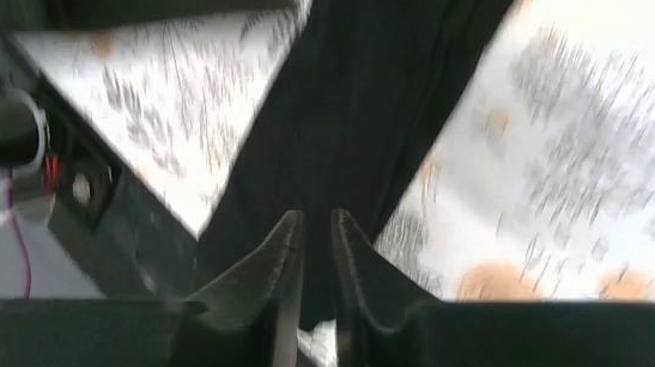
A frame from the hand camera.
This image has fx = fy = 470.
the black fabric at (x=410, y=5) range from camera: 219 millimeters.
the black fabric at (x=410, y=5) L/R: Right.
